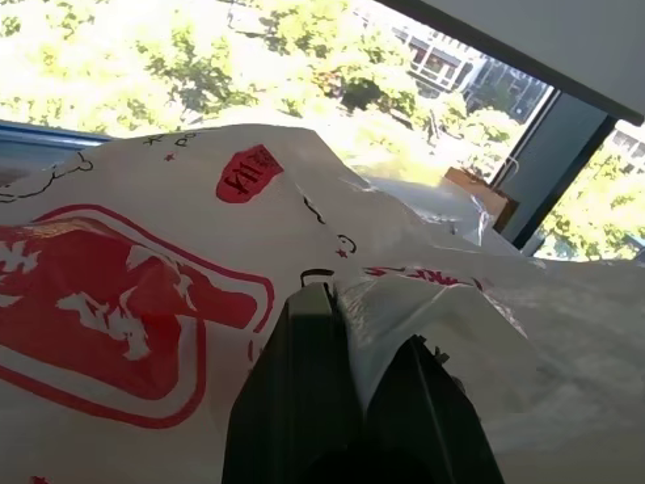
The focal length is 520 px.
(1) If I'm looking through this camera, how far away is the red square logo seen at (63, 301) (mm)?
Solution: Approx. 107 millimeters.
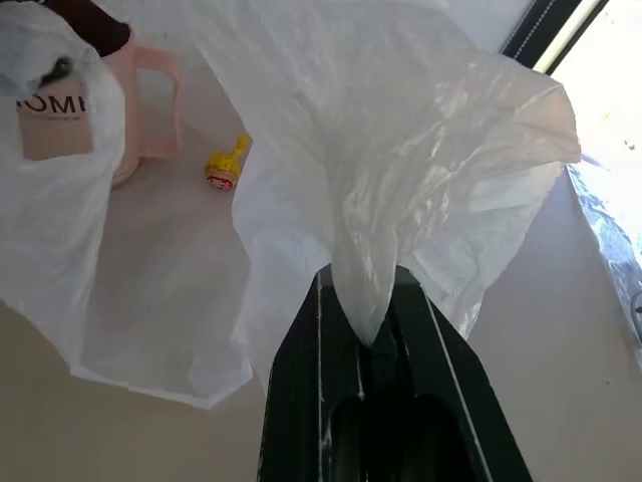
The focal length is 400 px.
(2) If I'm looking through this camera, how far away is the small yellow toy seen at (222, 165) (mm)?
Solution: Approx. 273 millimeters.
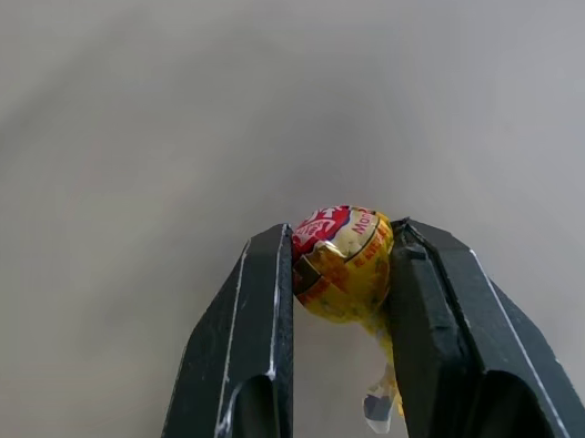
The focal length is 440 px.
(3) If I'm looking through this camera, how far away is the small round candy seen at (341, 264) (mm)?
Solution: Approx. 88 millimeters.
